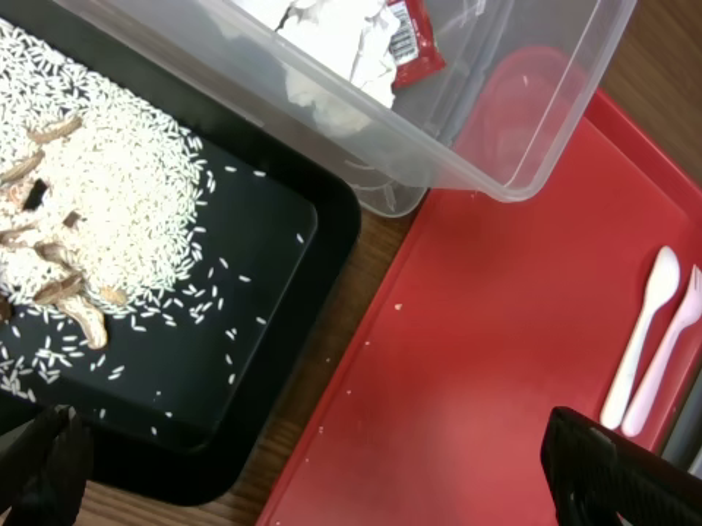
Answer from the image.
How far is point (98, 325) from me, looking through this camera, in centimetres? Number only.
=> 24.0
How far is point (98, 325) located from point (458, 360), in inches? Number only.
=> 9.2
